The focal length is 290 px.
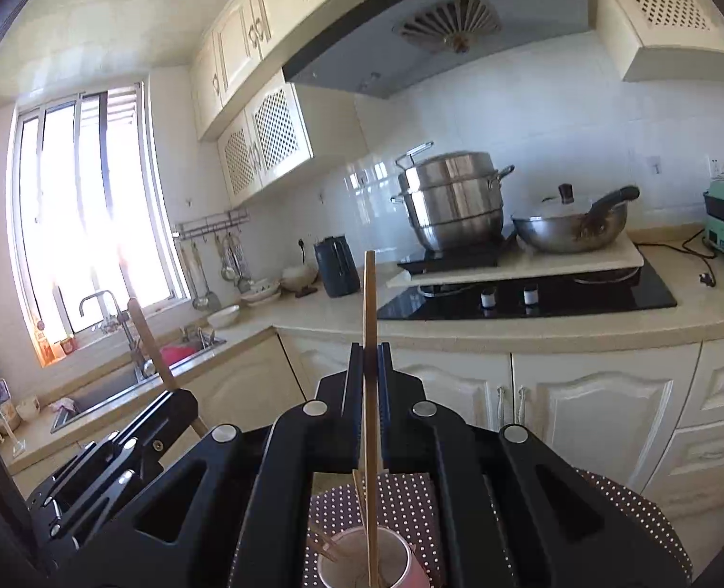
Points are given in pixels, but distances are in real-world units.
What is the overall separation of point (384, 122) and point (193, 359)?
3.873 ft

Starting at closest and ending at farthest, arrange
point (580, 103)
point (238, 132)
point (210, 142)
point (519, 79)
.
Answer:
point (580, 103) < point (519, 79) < point (238, 132) < point (210, 142)

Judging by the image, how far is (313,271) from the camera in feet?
5.181

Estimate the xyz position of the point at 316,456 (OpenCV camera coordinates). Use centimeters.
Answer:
(-1.2, 4.3, 6.8)

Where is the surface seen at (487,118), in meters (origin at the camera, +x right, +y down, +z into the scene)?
(0.438, -0.612, 0.829)

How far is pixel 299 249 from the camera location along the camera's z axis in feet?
5.683

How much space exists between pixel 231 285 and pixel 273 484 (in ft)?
5.231

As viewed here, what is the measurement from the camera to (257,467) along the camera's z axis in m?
0.069

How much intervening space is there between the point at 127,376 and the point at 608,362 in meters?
1.581

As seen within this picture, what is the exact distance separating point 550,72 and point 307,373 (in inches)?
53.87

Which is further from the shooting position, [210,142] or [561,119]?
[210,142]

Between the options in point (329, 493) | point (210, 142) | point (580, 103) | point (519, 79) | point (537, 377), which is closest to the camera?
point (329, 493)

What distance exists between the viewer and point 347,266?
1.141 meters

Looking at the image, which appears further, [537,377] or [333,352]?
[333,352]

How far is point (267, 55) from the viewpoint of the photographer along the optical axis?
77.6 cm

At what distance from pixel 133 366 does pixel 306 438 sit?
1433 mm

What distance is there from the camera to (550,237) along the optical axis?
21.08 inches

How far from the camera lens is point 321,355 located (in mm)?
918

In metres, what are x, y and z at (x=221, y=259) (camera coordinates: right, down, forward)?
(-0.757, -0.177, 1.451)

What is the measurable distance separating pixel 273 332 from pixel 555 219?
95.2cm

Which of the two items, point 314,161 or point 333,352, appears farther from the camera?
point 314,161

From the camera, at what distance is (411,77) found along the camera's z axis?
873 mm

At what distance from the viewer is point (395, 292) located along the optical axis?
3.206ft
